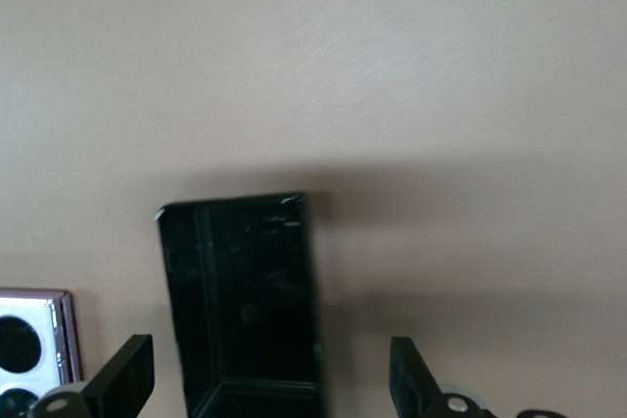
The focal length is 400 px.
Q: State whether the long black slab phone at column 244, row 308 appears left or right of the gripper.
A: Horizontally, the long black slab phone at column 244, row 308 is offset from the gripper to the left.
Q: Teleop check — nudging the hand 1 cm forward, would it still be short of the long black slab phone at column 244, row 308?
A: yes
